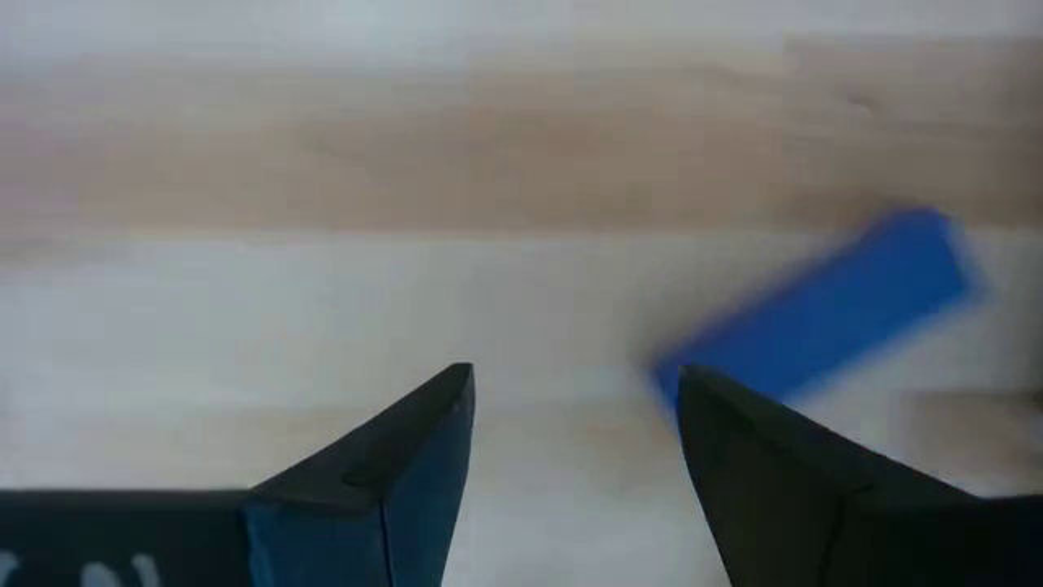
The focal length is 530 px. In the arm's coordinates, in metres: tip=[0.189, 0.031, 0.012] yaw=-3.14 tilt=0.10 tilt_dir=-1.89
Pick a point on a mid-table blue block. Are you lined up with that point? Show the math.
Mid-table blue block: pixel (831, 310)
Where the gripper would land: (564, 336)
Error right in the picture ≈ 0.073 m
Error up in the picture ≈ 0.007 m
Picture right, in the arm's axes = (cos(yaw), sin(yaw)) = (cos(-3.14), sin(-3.14)) = (-1.000, -0.002)
Picture up, in the arm's axes = (-sin(yaw), cos(yaw)) = (0.002, -1.000)
Move = error right × picture right + error up × picture up = 0.073 × (-1.000, -0.002) + 0.007 × (0.002, -1.000) = (-0.073, -0.007) m
Goal = tip + move = (0.189, 0.031) + (-0.073, -0.007) = (0.116, 0.024) m
Distance to move = √((-0.073)² + (-0.007)²) = 0.073 m
Lined up (within 0.02 m)? 0.073 ≥ 0.02, so no
